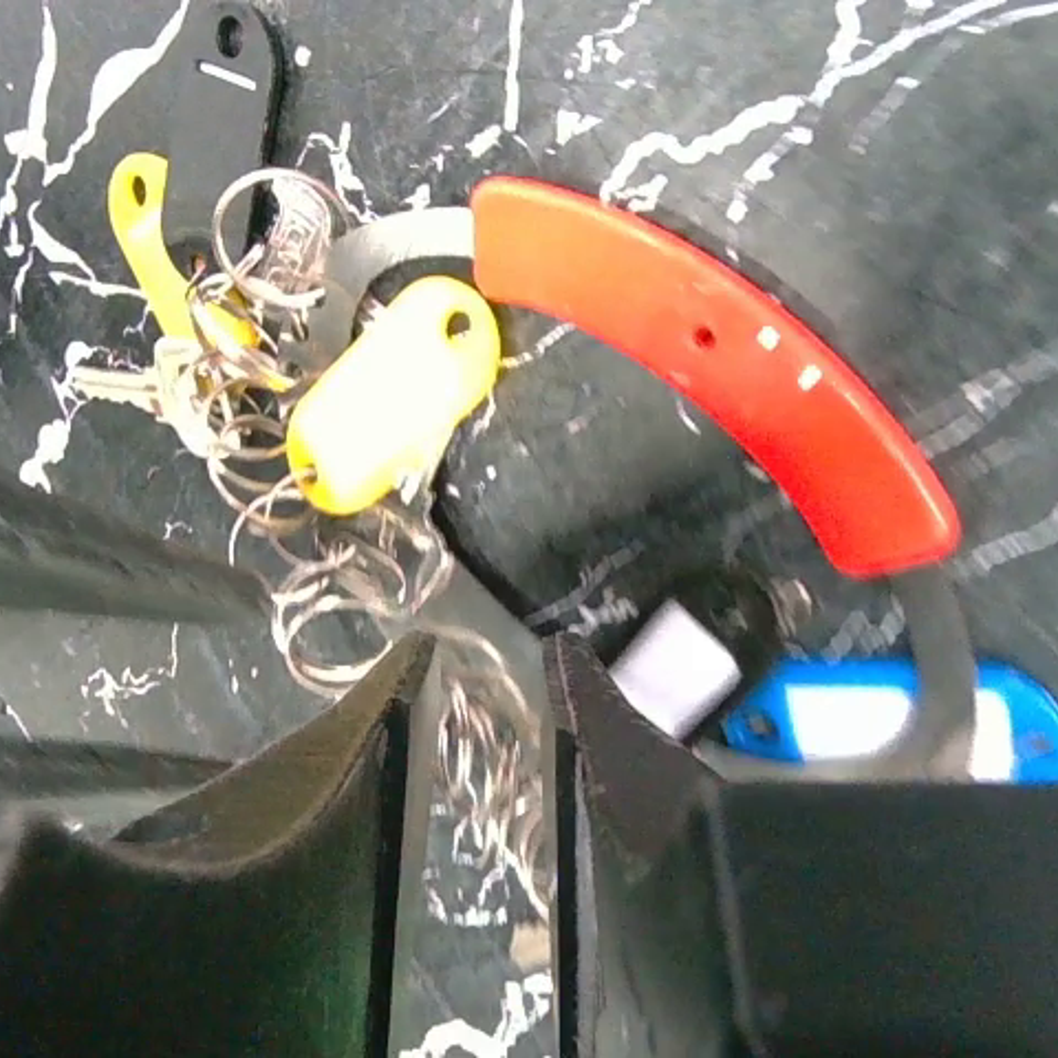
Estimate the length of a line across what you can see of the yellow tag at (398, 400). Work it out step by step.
Actual span ~ 2.2 cm
Edges: (346, 352), (444, 444)
Apparent span = sqrt((444 - 346)**2 + (444 - 352)**2) = 134 px
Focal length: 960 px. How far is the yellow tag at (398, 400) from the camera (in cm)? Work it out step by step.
Depth = focal length * actual span / apparent span = 960 * 2.2 / 134 = 15.8 cm
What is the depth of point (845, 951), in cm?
3.1
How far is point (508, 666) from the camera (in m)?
0.172
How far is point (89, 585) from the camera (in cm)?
13.2
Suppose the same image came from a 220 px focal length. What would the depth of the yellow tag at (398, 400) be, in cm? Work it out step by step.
Depth = focal length * actual span / apparent span = 220 * 2.2 / 134 = 3.6 cm
